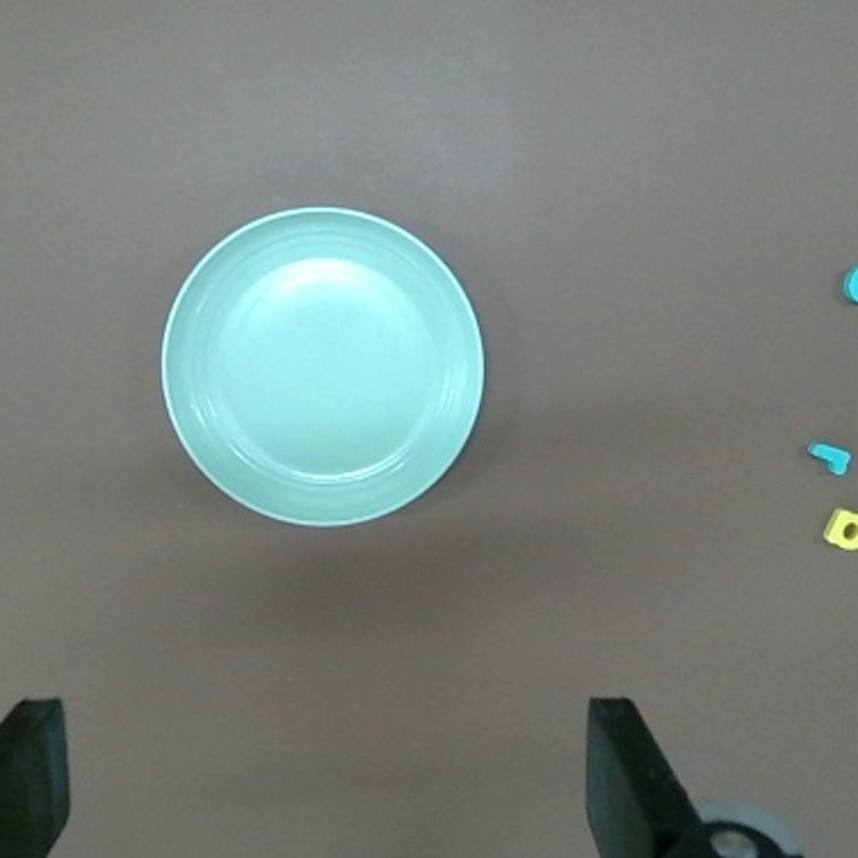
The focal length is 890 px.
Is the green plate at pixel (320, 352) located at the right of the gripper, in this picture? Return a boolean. false
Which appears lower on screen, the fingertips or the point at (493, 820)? the point at (493, 820)
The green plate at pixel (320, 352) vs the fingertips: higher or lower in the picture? higher
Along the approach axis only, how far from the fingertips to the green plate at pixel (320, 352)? about 0.403 metres
